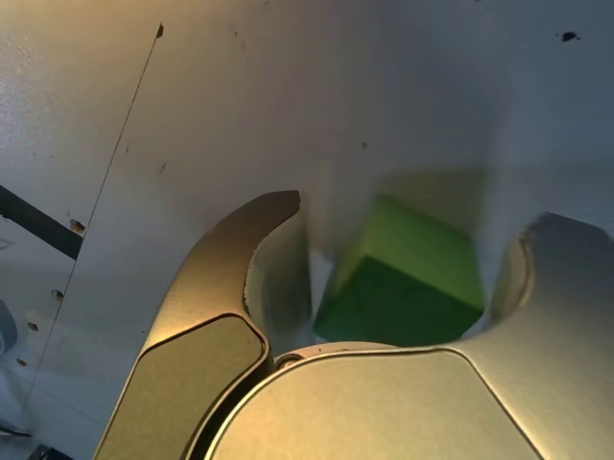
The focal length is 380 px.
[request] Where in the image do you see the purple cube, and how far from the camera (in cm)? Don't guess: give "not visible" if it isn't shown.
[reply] not visible
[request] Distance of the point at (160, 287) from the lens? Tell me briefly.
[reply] Roughly 19.5 cm from the viewpoint.
